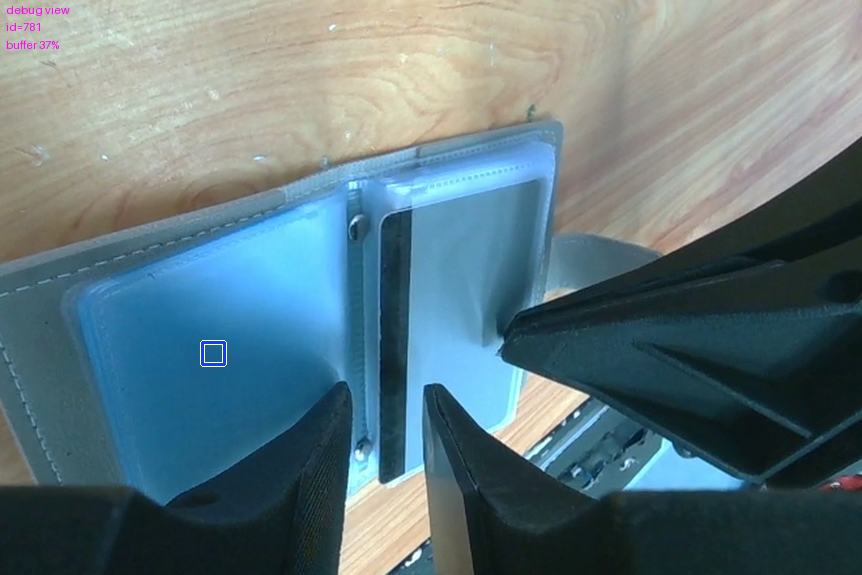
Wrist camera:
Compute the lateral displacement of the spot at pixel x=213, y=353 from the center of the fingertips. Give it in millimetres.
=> 35 millimetres to the left
